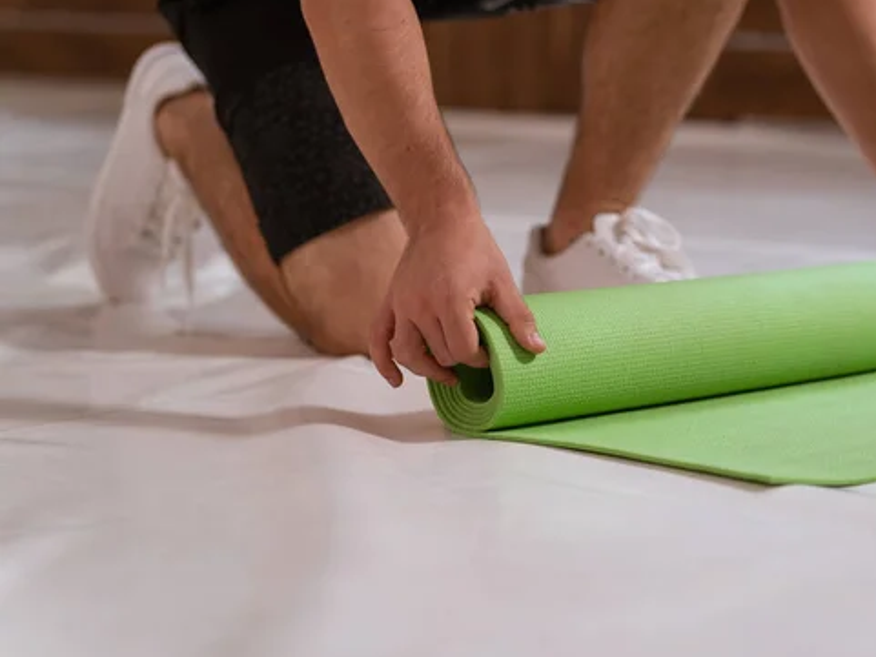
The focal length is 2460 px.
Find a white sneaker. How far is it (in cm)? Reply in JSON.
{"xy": [142, 188], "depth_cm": 256.1}
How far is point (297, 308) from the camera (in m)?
2.358
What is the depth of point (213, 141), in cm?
246.6
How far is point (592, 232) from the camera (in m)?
2.395
